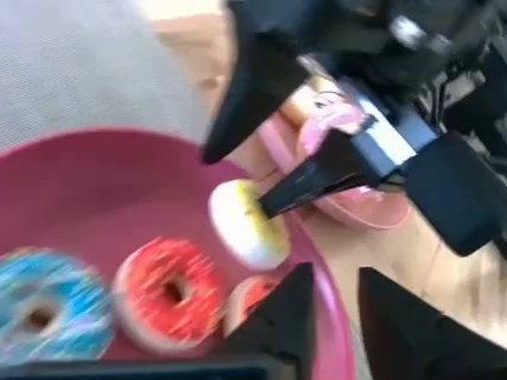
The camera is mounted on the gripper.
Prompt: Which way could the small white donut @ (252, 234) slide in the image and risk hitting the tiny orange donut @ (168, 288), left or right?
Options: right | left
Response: left

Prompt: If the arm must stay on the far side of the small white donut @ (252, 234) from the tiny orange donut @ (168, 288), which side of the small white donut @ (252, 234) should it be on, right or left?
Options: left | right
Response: right

